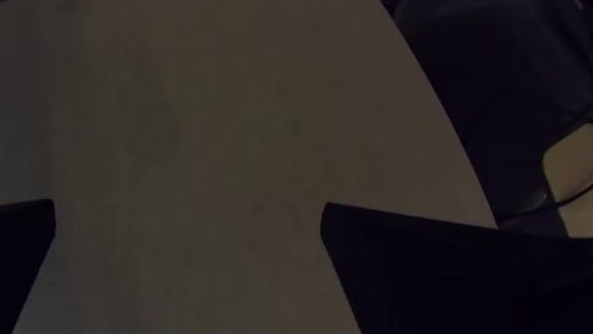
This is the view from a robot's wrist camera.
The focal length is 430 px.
Estimate the camera's range to the point at (67,46). (in cm) Answer in JSON.
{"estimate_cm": 35.3}
How far from the point at (21,278) is the point at (436,103)? (in cm) Answer in JSON.
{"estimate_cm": 37.6}
At what distance from the camera does the point at (274,256) appear? (in cm) Answer in JSON.
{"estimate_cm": 32.0}
How far back from the lens is the point at (436,103)? (in cm) Answer in JSON.
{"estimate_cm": 38.9}
